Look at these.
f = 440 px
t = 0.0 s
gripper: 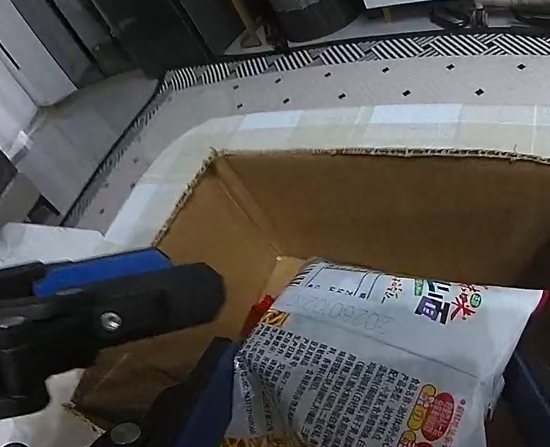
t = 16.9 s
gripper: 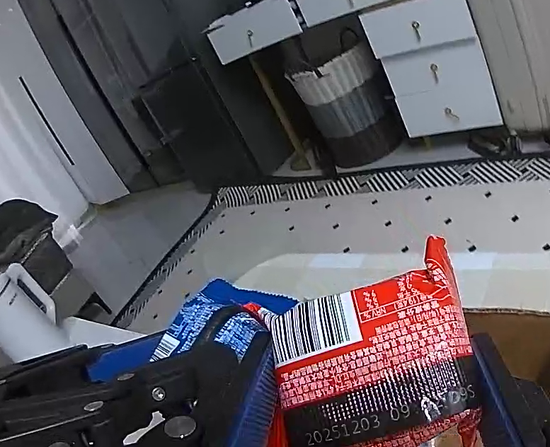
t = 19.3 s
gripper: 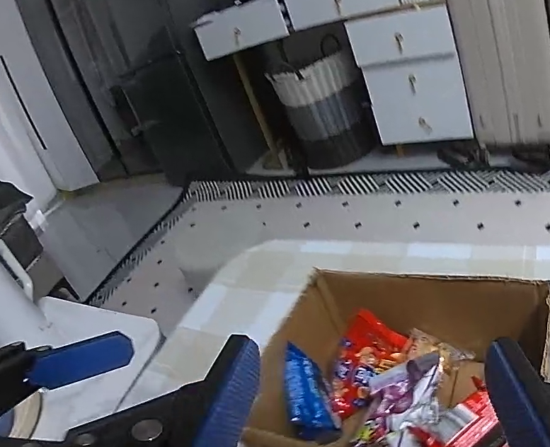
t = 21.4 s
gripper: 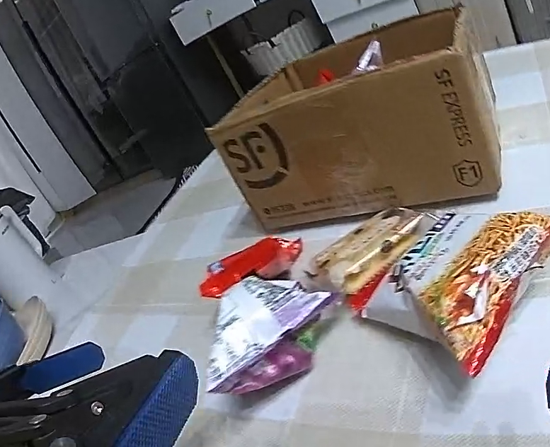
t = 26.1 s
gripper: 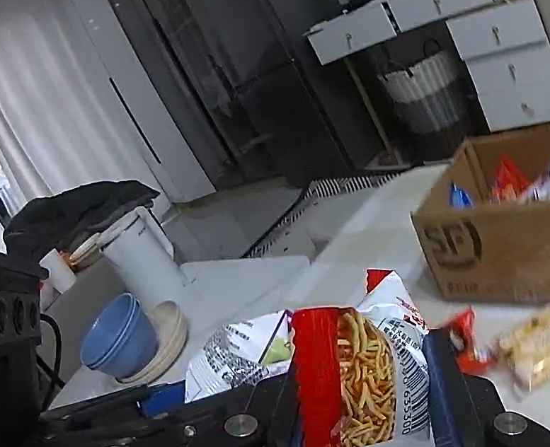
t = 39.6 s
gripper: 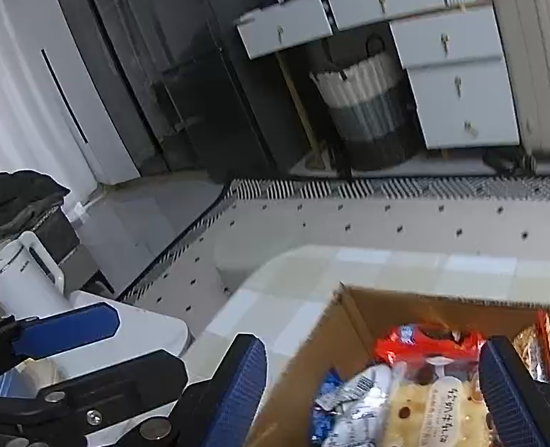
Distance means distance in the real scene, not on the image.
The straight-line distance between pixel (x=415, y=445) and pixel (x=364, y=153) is 1.72m.
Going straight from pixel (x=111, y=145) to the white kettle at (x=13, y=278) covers 2.56m.
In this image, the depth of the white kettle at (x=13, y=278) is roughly 0.90m.
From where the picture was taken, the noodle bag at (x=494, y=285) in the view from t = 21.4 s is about 0.18m away.
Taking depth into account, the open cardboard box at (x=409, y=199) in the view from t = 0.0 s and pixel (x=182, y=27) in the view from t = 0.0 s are 1.98m apart.
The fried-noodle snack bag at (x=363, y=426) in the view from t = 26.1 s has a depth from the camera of 0.09m.
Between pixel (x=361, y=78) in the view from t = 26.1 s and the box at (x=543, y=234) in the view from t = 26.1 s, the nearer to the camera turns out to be the box at (x=543, y=234) in the view from t = 26.1 s.
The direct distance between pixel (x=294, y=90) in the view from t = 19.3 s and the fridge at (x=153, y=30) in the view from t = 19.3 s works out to 0.82m.
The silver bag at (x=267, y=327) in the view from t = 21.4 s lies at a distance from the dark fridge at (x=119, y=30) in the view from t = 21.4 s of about 2.29m.
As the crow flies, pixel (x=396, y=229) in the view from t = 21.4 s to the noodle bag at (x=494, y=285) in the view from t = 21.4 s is 0.11m.
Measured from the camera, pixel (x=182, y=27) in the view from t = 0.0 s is 1.88m away.
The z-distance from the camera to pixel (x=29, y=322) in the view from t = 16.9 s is 0.94m.
